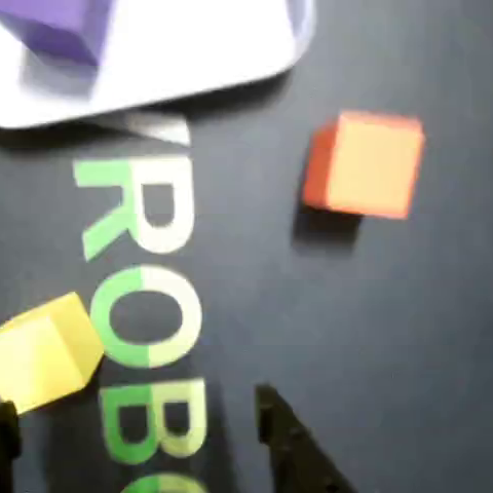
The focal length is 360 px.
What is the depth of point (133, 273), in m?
0.124
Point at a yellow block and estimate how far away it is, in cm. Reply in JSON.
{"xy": [42, 356], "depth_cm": 10.4}
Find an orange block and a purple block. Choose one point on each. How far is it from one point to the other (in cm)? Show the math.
Orange block: at (362, 172), depth ≈ 9.9 cm
Purple block: at (61, 28), depth ≈ 8.6 cm
Gap across the image ≈ 8.4 cm
Depth gap = 9.9 - 8.6 = 1.3 cm
Straight-line distance = √(gap across the image² + depth gap²) = √(8.4² + 1.3²) = 8.5 cm
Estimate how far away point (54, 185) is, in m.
0.116
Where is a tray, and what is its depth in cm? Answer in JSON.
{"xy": [171, 48], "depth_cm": 11.0}
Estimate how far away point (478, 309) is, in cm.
13.8
